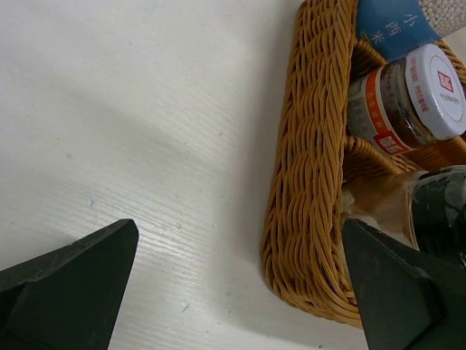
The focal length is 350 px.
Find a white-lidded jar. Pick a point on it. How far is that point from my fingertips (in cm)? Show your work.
Where the fingertips would meet: at (238, 227), depth ~ 14.9 cm
White-lidded jar: at (407, 105), depth ~ 21.4 cm
Forward = object depth - fingertip depth = 21.4 - 14.9 = 6.5 cm
Right of the fingertips ~ 10.1 cm
Down from the fingertips ~ -6.7 cm
Straight-line distance = sqrt(forward**2 + right**2 + down**2) = sqrt(6.5**2 + 10.1**2 + (-6.7)**2) = 13.8 cm
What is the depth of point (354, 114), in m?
0.24
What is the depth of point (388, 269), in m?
0.10
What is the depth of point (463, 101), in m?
0.24
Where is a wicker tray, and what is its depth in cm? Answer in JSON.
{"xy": [319, 158], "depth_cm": 21.0}
